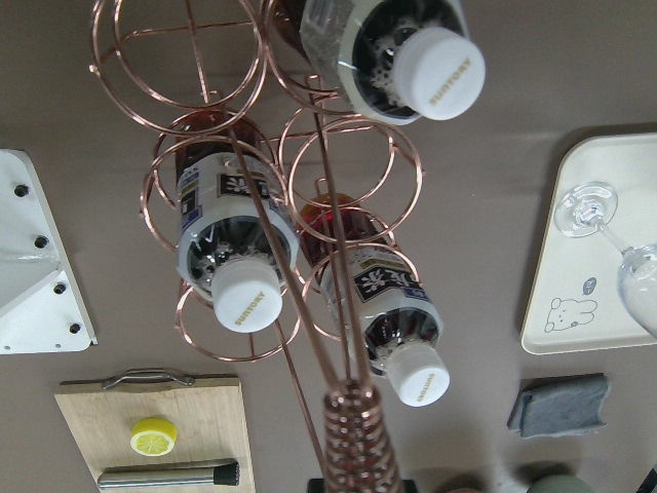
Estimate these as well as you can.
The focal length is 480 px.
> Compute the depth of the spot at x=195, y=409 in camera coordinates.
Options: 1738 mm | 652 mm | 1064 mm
652 mm
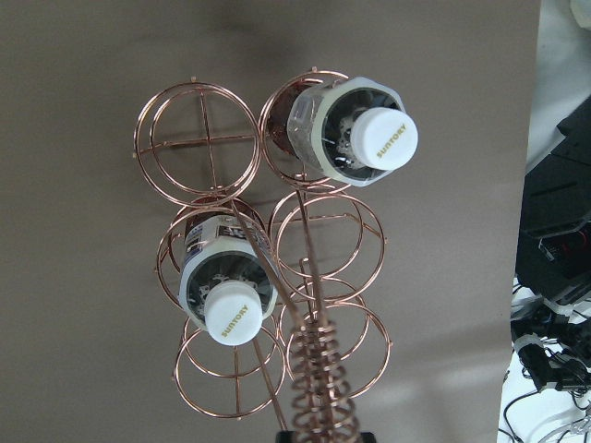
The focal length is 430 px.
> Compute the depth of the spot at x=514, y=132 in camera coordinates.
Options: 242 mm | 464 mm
464 mm
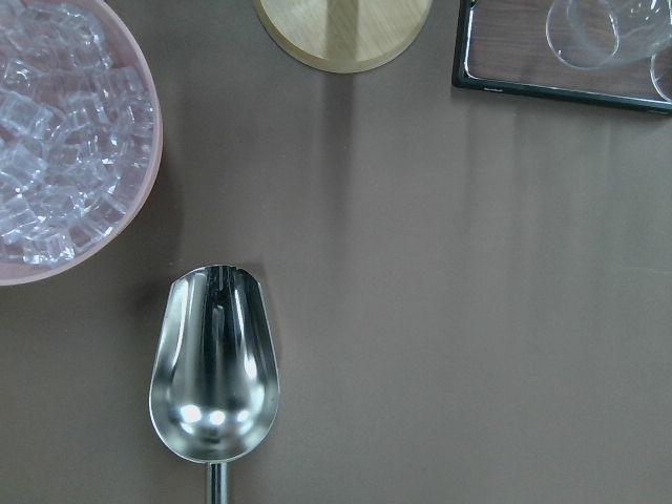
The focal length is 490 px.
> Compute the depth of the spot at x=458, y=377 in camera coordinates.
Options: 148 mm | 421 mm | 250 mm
421 mm
